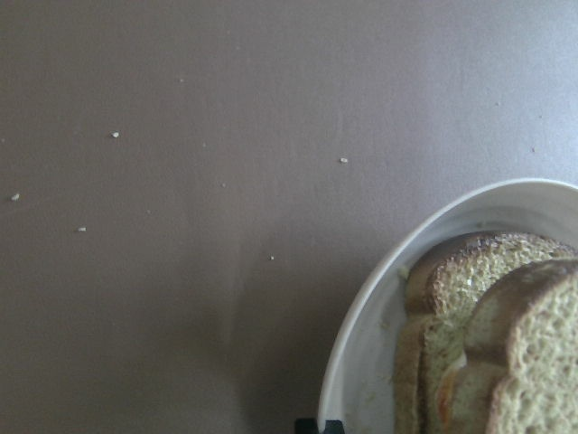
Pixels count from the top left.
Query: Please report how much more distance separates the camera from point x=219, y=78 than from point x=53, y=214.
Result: 1.0 inches.
